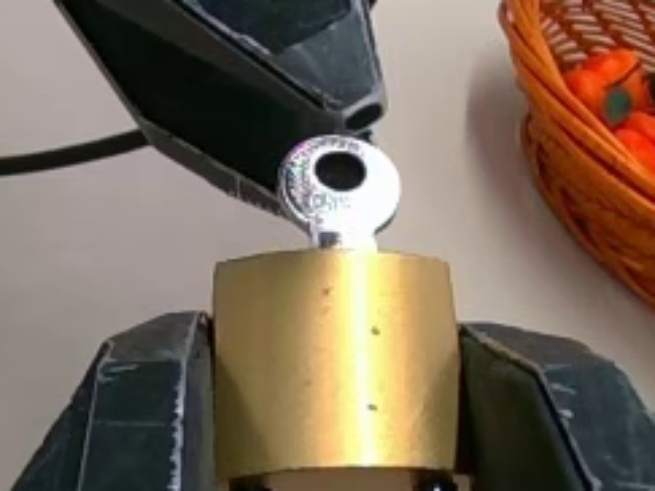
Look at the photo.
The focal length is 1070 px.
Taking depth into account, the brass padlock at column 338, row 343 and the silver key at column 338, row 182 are 1.8 cm apart.
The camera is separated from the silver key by 10.7 cm.
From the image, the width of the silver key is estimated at 1.2 cm.
